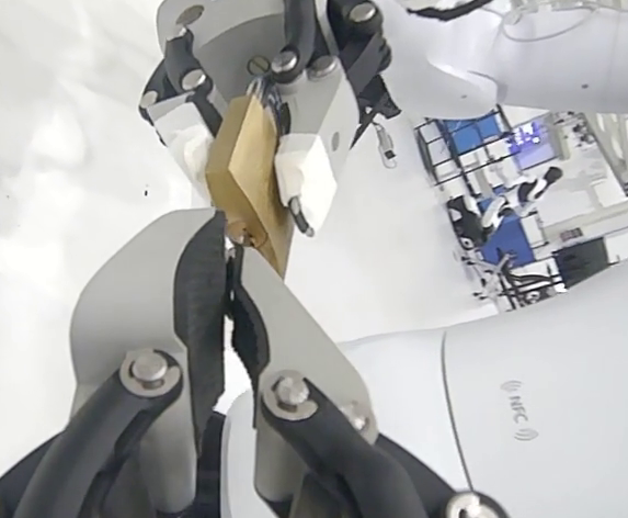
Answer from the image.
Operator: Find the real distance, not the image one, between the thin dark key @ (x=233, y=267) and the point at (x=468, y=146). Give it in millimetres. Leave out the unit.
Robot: 6004
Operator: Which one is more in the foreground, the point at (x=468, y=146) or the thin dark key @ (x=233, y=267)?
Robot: thin dark key @ (x=233, y=267)
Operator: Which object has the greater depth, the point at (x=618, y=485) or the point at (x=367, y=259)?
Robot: point at (x=367, y=259)
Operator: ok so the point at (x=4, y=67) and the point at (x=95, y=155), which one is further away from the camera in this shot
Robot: point at (x=95, y=155)
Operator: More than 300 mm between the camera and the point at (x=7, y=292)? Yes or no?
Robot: no
